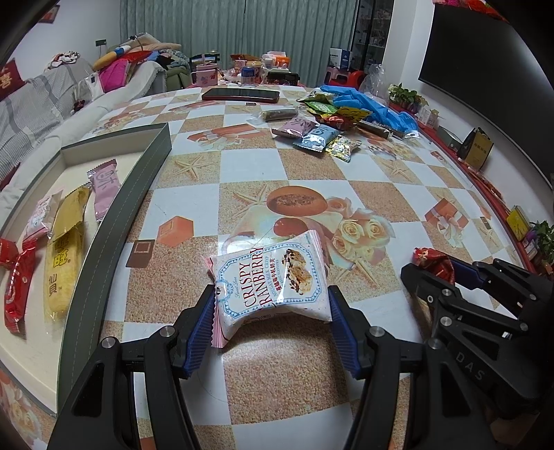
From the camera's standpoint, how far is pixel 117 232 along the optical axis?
0.126 m

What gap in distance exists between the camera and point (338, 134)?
0.267 meters

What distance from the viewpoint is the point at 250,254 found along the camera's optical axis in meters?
0.116

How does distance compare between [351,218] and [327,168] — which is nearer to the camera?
[351,218]

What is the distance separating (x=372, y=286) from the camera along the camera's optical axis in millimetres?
135

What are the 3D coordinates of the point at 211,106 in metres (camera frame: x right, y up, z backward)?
(-0.114, 0.245, -0.334)

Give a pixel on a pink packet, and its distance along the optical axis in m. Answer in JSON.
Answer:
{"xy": [104, 189], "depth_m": 0.149}

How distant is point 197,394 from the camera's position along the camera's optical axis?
8.4 cm

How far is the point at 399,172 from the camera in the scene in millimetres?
239

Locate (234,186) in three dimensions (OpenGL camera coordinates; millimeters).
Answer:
(-34, 45, -187)

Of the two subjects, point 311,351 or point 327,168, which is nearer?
point 311,351

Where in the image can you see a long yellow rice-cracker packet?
[66, 256]

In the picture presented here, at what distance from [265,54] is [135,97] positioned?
106.8cm

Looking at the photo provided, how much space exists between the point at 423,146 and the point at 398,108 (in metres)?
1.910

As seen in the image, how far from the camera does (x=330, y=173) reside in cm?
21.4

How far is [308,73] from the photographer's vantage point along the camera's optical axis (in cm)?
244.8

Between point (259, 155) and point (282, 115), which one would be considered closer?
point (259, 155)

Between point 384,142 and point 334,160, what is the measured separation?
0.149 meters

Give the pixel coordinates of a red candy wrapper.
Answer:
(17, 287)

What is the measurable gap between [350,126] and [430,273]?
10.80 inches
